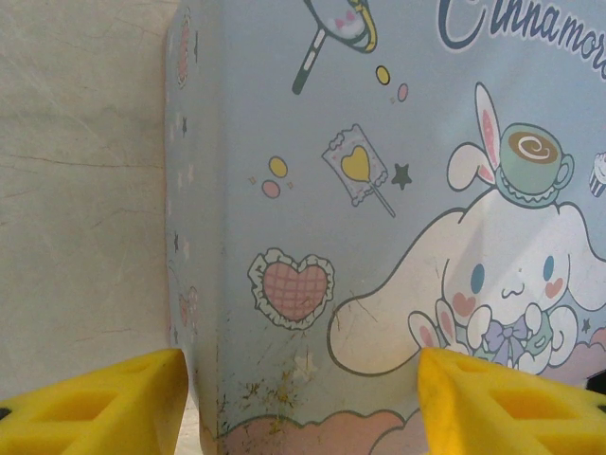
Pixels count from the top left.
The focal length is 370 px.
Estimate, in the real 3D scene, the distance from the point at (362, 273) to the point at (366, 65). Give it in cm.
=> 4.3 cm
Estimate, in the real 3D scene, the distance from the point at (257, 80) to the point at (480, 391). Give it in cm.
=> 6.9 cm
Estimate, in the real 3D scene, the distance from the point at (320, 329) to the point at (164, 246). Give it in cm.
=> 7.6 cm
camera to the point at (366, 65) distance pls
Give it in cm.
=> 7.5 cm
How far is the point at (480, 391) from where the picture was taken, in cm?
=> 6.8 cm
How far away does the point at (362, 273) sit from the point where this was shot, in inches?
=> 3.2 in
